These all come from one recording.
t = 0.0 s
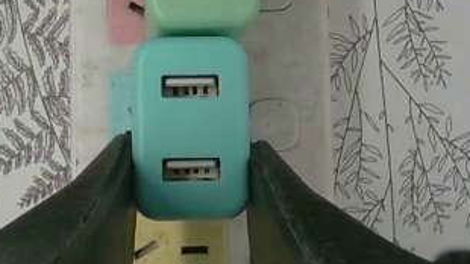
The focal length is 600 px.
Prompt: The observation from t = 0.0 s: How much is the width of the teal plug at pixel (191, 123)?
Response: 2.5 cm

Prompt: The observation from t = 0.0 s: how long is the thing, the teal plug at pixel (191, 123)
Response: 3.9 cm

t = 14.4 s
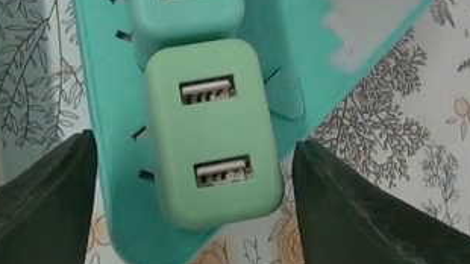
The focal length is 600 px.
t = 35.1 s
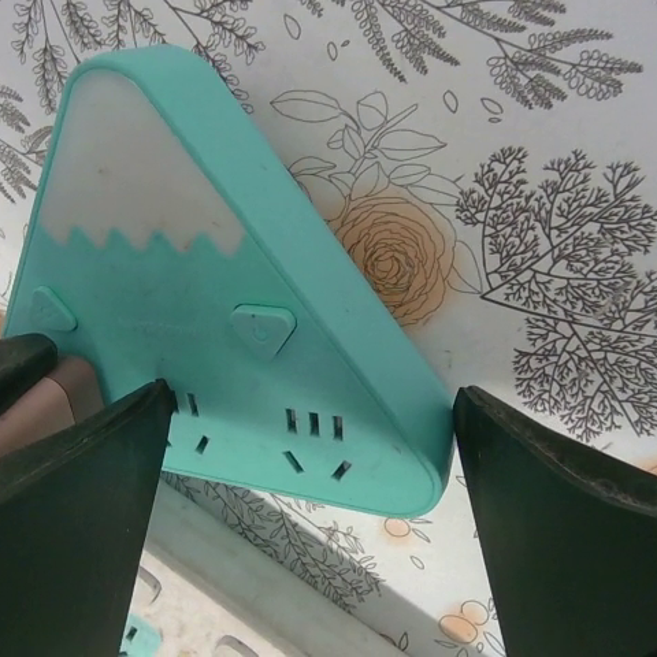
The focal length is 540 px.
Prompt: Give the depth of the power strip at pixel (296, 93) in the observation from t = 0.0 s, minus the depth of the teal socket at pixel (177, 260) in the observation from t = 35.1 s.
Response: 5.3 cm

